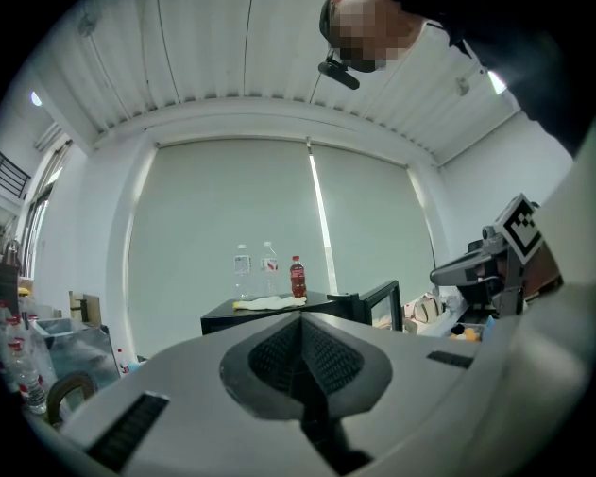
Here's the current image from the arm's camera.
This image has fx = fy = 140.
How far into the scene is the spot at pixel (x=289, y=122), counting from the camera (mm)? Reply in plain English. The spot at pixel (x=289, y=122) is at a depth of 1382 mm.
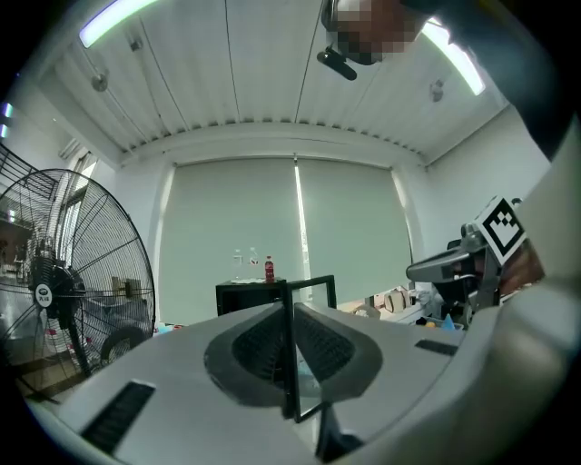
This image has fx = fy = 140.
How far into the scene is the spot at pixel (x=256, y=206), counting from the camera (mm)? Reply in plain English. The spot at pixel (x=256, y=206) is at a depth of 1637 mm.
